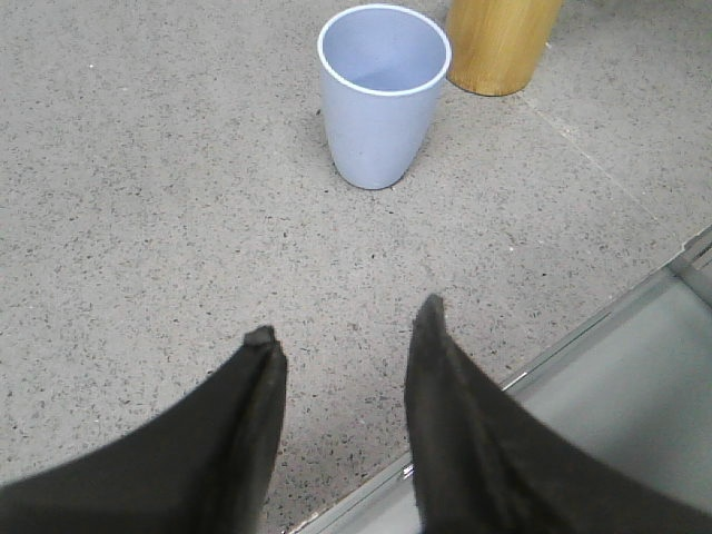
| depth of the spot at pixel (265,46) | 0.472 meters |
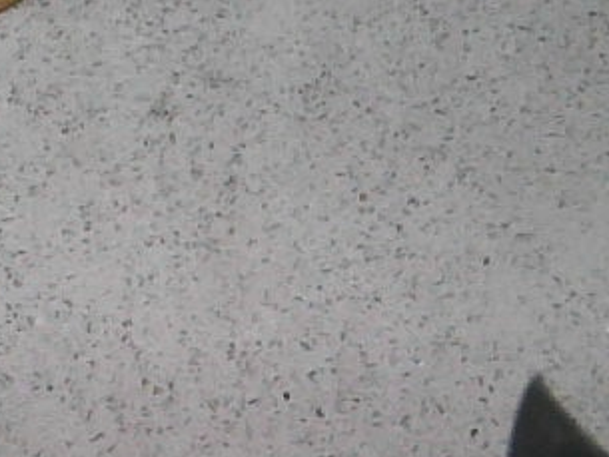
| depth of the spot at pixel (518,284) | 0.299 meters |
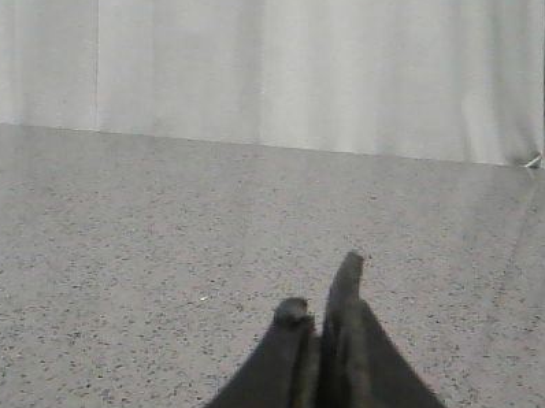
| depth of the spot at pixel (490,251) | 0.503 meters |
